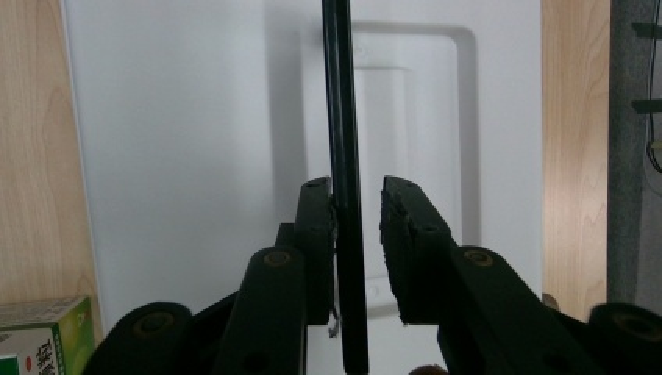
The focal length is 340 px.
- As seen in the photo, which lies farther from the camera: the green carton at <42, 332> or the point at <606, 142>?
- The point at <606, 142>
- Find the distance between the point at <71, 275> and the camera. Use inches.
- About 9.2 inches
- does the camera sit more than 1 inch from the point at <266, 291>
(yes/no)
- Yes
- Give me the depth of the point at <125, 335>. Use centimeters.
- About 5.5 centimeters
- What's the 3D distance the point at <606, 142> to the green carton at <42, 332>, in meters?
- About 0.470 meters
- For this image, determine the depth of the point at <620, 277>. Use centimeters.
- About 113.7 centimeters
